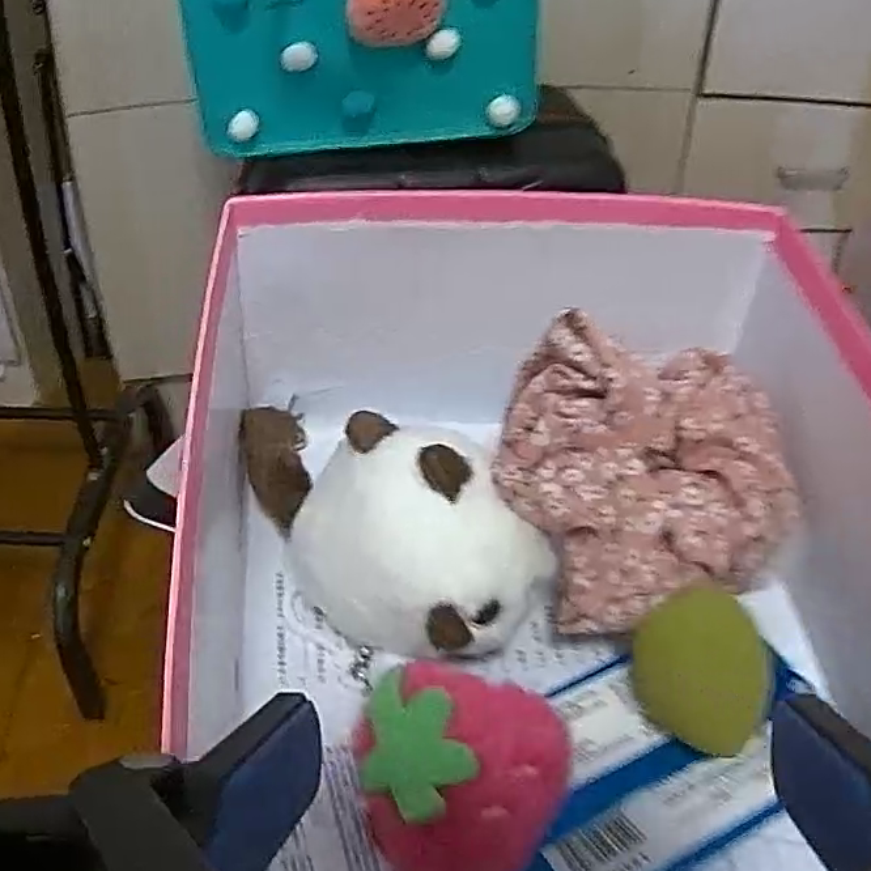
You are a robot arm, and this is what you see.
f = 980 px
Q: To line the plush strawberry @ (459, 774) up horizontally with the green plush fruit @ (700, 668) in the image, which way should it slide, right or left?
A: right
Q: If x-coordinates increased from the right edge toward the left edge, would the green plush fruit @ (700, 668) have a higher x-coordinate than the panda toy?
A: no
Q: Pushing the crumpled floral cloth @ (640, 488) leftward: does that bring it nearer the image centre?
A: yes
